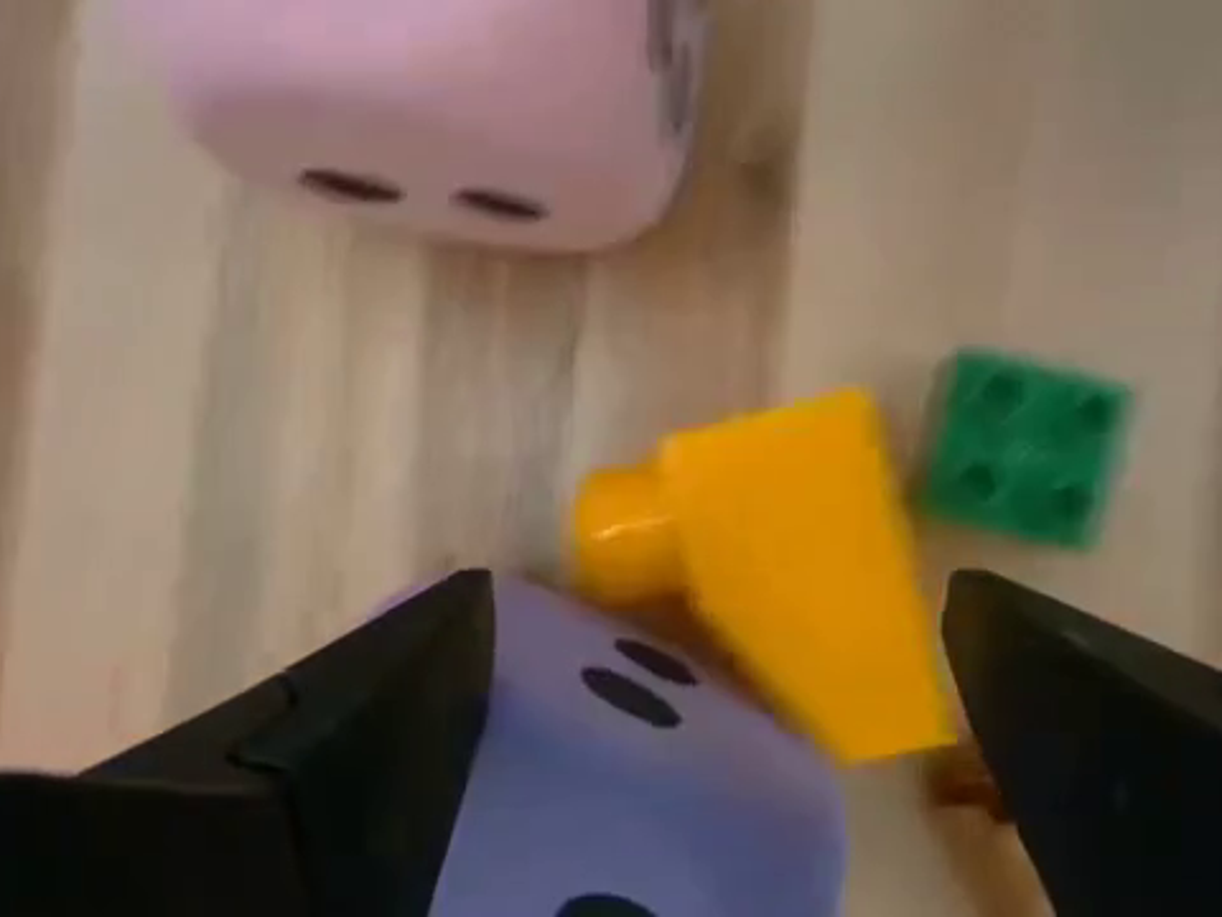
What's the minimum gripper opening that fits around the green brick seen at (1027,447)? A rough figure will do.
about 34 mm
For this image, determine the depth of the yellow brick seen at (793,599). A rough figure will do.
about 141 mm
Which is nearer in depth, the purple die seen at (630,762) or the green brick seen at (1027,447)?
the purple die
